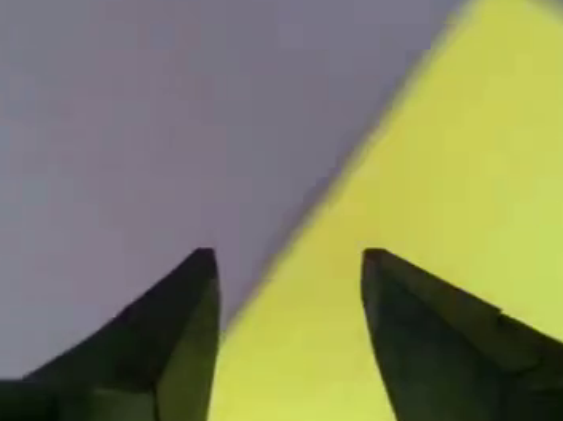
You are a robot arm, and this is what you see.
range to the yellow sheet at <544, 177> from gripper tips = 11.8 cm
